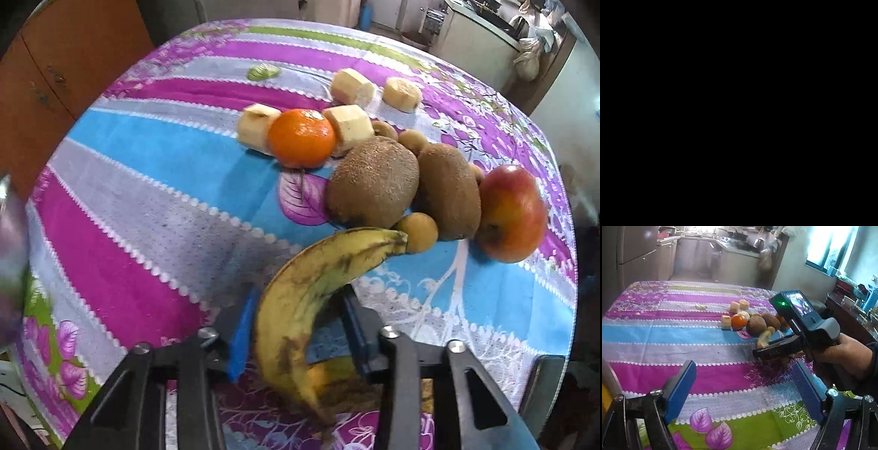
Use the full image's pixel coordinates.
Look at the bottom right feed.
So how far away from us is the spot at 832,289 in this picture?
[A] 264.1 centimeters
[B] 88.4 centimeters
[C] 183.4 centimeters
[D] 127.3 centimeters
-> C
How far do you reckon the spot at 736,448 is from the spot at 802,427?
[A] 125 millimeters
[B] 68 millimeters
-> A
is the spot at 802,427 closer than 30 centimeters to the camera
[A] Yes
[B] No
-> A
